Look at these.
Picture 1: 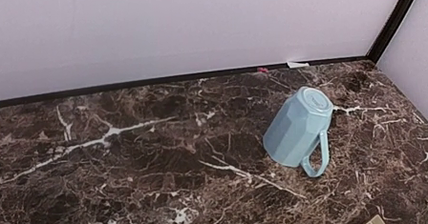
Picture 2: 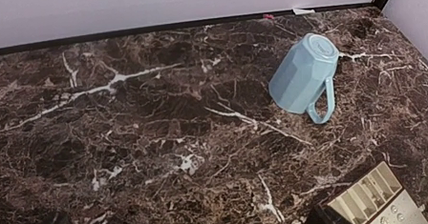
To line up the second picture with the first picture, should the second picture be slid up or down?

down

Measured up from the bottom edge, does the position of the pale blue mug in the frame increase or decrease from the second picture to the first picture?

decrease

